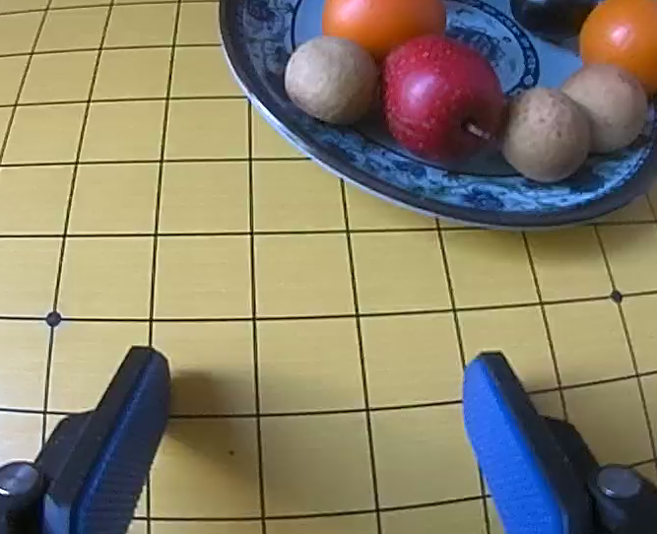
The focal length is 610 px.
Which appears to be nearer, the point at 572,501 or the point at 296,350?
the point at 572,501

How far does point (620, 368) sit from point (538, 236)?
42mm

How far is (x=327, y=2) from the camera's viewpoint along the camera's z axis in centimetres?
14.8

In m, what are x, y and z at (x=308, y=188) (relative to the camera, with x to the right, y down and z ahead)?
(-0.005, -0.020, 0.153)

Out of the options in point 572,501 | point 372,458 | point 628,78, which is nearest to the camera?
point 572,501

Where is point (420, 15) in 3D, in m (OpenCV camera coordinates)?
(0.024, -0.065, 0.145)

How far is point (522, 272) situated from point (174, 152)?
9.6cm

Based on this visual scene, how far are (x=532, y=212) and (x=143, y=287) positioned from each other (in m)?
0.095

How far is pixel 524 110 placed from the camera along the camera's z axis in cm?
14.0

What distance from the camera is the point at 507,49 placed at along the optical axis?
0.593 ft

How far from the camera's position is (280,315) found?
0.450 feet

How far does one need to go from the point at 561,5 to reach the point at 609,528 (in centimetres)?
15.9

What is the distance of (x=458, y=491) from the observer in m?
0.123

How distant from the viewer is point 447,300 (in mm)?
143

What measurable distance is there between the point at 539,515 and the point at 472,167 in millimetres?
101

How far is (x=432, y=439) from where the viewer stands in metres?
0.128

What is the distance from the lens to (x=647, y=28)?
0.150 metres

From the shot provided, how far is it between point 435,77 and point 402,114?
0.039 ft

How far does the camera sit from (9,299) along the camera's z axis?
0.428ft

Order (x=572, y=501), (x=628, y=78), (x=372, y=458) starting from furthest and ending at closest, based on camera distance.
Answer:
(x=628, y=78) → (x=372, y=458) → (x=572, y=501)

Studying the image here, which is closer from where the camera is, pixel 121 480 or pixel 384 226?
pixel 121 480

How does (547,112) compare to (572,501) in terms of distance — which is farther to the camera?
(547,112)

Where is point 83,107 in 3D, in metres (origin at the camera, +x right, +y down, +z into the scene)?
(-0.070, -0.044, 0.158)
